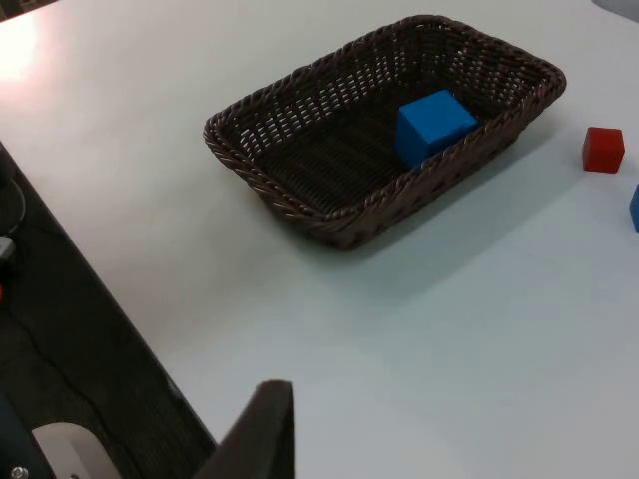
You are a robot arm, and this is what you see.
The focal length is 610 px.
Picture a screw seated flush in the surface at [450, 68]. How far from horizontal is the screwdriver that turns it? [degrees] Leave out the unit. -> 20
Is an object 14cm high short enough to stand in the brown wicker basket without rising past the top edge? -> No
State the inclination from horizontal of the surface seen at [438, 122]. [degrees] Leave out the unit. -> 3
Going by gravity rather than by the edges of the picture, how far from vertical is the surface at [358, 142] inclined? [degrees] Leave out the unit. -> 89
